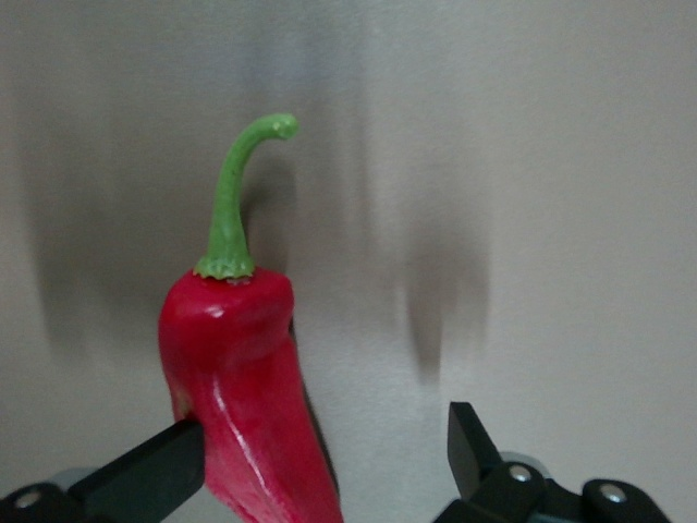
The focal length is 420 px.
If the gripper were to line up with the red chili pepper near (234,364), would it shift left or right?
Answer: For the red chili pepper near (234,364), it's left.
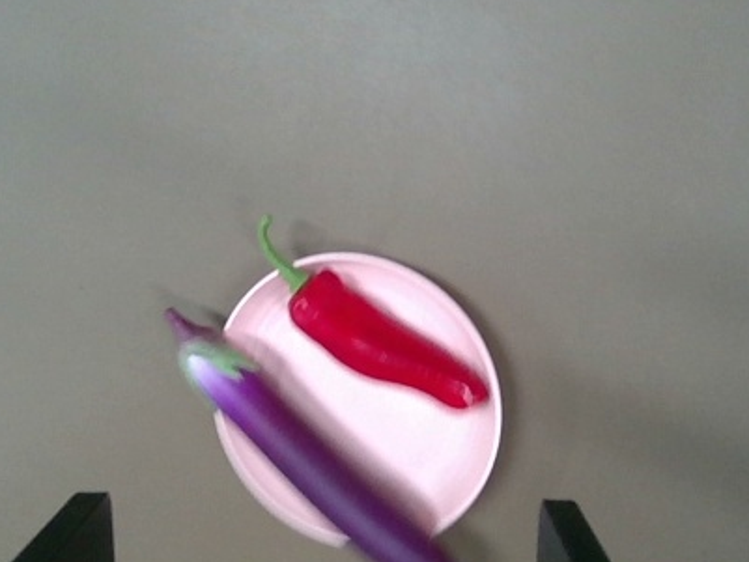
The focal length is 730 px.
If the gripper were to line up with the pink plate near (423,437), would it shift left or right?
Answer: For the pink plate near (423,437), it's right.
